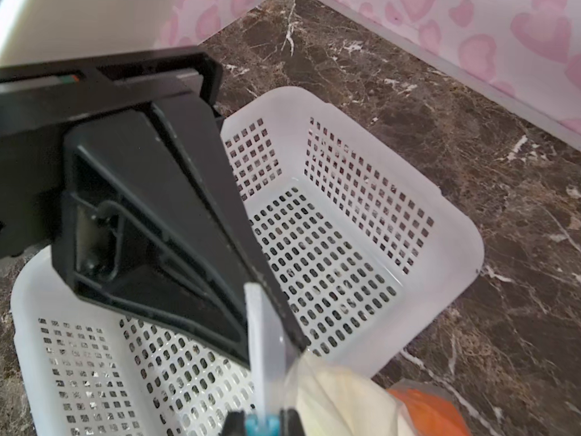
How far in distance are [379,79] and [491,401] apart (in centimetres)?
38.8

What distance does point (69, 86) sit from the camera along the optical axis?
0.097m

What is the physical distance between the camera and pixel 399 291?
388 millimetres

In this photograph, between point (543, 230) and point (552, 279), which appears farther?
point (543, 230)

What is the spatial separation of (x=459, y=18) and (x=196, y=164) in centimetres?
52.6

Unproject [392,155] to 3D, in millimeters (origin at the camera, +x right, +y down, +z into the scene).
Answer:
(87, -51, 345)

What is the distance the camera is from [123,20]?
0.108 metres

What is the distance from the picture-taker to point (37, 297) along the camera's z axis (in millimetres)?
341

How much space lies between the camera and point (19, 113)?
8.4cm

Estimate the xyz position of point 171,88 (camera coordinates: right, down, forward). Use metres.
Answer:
(-0.038, -0.038, 0.116)

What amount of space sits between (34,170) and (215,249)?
0.162 feet

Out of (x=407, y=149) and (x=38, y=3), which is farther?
(x=407, y=149)

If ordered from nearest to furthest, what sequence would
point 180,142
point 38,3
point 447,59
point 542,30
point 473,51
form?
1. point 38,3
2. point 180,142
3. point 542,30
4. point 473,51
5. point 447,59

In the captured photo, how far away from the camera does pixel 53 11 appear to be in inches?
3.47

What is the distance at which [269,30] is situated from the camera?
64.0 cm

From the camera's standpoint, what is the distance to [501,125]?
47.9 cm

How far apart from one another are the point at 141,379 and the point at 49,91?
35.4 centimetres

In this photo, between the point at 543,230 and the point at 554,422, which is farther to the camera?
the point at 543,230

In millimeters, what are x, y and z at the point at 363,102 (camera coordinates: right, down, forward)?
(97, -147, 529)

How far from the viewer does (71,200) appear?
0.101 m

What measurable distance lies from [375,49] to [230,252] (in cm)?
55.2

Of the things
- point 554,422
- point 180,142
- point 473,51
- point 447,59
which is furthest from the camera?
point 447,59

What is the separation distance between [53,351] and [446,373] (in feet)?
1.142
